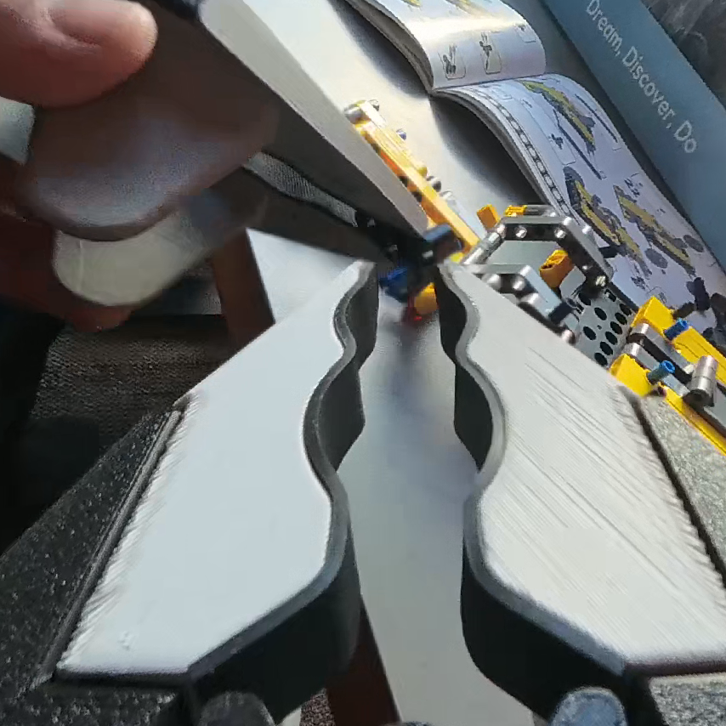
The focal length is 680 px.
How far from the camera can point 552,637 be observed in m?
0.066

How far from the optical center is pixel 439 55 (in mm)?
343

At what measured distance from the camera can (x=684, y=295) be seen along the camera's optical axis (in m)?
0.344

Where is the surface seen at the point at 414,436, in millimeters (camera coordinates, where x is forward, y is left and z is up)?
(211, -17, -22)

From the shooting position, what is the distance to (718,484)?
8.1 centimetres

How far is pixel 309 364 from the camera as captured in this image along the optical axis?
10.5 centimetres

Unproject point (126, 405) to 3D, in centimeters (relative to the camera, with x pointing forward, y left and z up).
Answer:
(93.2, 30.5, -5.5)

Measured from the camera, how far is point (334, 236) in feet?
0.555

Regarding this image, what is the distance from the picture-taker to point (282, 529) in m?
0.079

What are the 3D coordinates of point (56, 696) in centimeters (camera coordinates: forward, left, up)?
(6.4, 2.7, -2.9)

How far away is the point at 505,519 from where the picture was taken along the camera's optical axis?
0.078 metres

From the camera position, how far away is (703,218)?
15.50 inches
